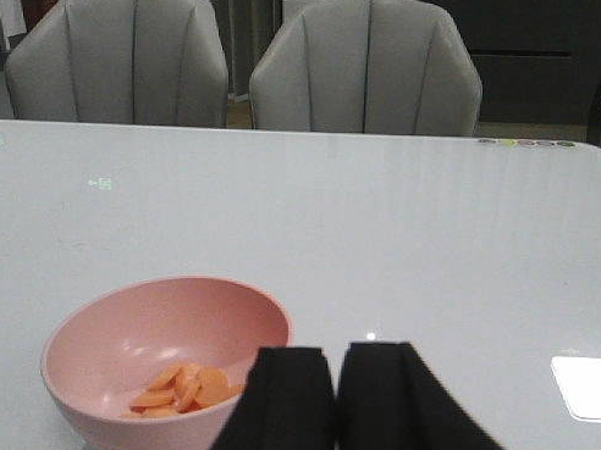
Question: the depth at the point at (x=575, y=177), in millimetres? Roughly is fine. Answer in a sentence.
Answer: Its depth is about 762 millimeters.

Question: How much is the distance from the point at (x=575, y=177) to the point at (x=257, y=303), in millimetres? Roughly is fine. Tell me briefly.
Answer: Around 548 millimeters.

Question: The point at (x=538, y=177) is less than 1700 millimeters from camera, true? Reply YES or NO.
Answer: YES

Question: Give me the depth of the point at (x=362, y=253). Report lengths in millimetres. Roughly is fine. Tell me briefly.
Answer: Estimated at 564 millimeters.

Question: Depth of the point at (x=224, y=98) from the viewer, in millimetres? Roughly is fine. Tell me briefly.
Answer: Looks like 1262 millimeters.

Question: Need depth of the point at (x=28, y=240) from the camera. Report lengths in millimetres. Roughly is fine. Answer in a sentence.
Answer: That's 578 millimeters.

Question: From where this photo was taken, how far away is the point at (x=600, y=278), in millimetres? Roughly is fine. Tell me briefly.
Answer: Depth: 527 millimeters.

